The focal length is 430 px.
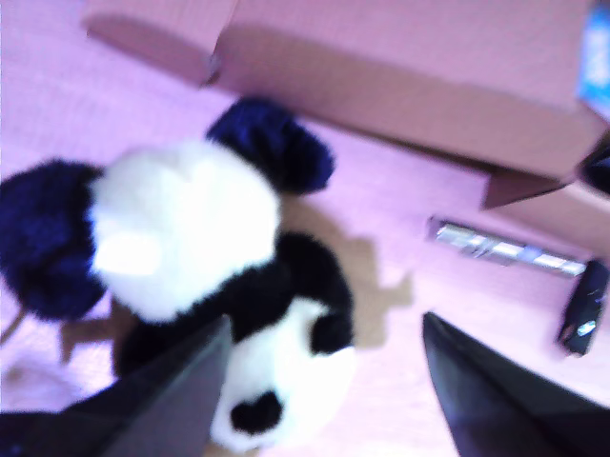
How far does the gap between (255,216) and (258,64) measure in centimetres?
7.8

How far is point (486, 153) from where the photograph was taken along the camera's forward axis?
0.757 ft

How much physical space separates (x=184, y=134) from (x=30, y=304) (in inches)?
4.58

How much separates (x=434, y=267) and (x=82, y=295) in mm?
201

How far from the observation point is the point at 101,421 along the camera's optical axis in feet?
0.233

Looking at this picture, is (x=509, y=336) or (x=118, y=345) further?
(x=509, y=336)

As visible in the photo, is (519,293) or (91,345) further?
(519,293)

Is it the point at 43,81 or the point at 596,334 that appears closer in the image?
the point at 43,81

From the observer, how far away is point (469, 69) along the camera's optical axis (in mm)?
183

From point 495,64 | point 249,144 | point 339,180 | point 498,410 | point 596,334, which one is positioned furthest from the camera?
point 596,334

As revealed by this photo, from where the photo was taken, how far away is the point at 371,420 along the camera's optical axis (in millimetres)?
255

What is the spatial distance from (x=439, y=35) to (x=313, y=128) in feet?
0.334

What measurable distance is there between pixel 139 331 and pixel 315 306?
0.316 feet

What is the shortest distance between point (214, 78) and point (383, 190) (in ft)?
0.399

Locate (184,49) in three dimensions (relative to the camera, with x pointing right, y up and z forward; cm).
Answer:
(-6.4, 9.3, 21.3)

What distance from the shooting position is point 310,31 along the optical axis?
0.185 m

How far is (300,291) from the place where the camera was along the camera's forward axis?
7.95 inches

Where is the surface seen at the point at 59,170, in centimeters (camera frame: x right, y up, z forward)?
(-10.7, 2.8, 18.2)

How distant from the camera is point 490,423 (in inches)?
3.60

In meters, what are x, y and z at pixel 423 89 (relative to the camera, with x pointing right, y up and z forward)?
(0.047, 0.065, 0.190)

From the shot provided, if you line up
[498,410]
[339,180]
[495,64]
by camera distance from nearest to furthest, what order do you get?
1. [498,410]
2. [495,64]
3. [339,180]

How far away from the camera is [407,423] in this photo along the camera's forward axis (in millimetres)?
261

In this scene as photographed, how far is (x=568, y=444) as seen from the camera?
0.067 meters
